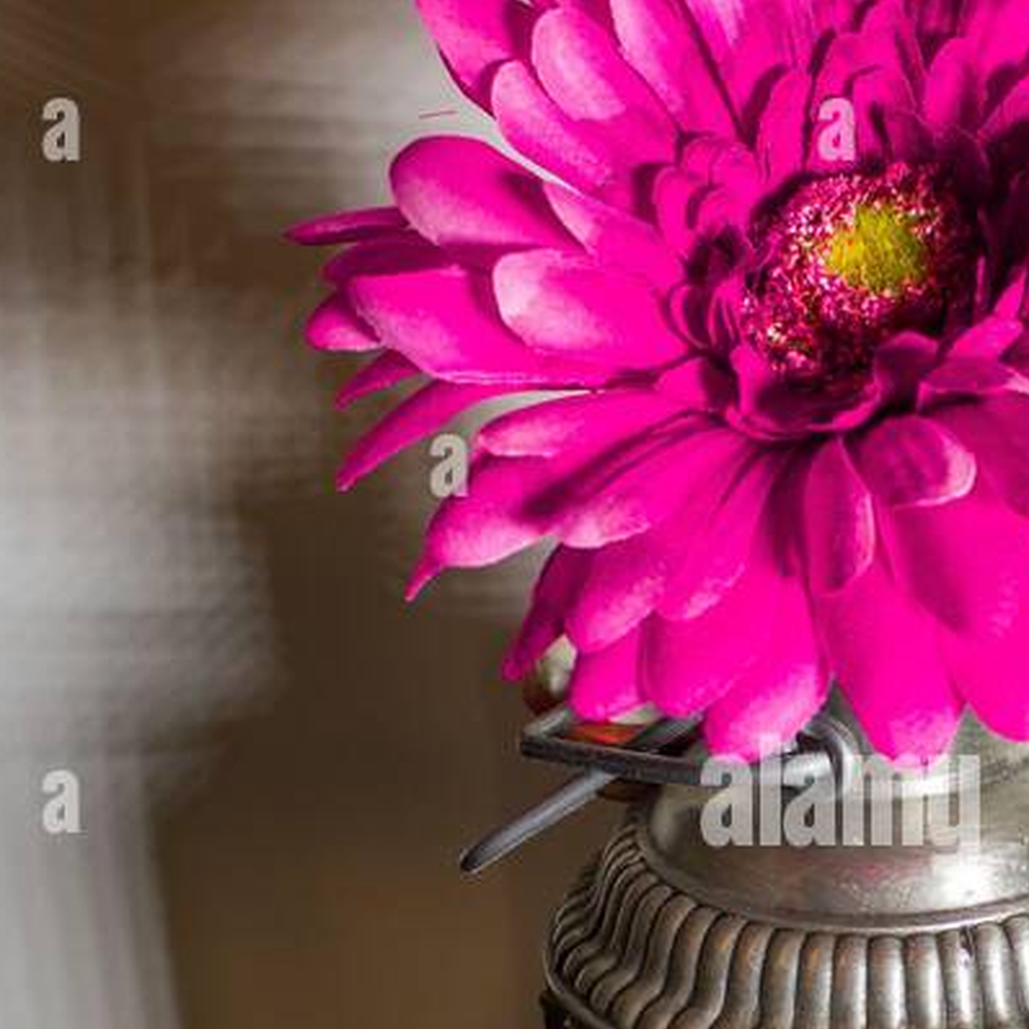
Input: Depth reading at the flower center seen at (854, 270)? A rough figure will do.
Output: 18in
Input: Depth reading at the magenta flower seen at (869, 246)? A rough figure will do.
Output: 18in
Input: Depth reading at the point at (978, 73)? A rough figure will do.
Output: 18in
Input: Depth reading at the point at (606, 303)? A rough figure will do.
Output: 18in
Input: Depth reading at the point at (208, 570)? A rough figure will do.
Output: 24in
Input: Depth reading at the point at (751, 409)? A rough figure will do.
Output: 18in
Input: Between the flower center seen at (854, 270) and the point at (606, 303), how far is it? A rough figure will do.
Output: 1in
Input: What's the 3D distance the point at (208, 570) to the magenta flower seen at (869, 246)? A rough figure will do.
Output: 7in
